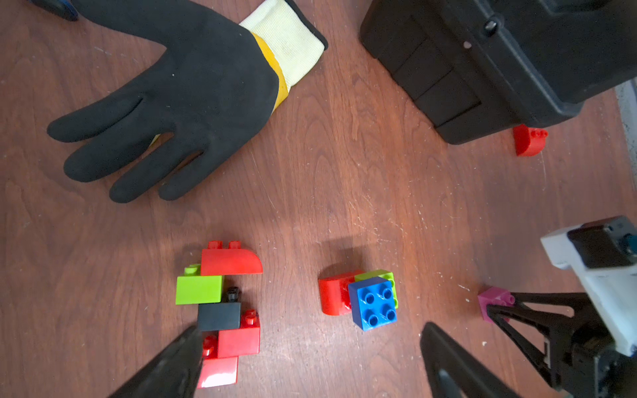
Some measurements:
Between the lime green brick located at (200, 289) and the image centre, which has the larger pixel x-coordinate, the centre or the object?
Answer:
the centre
Does the blue brick located at (370, 292) sit sideways between the lime green brick located at (200, 289) and the image's right edge?
Answer:
yes
Which direction, left or right, in the camera's frame, would you tell someone to slide the gripper so it sits level with the blue brick located at (370, 292) side to side?
Answer:
right
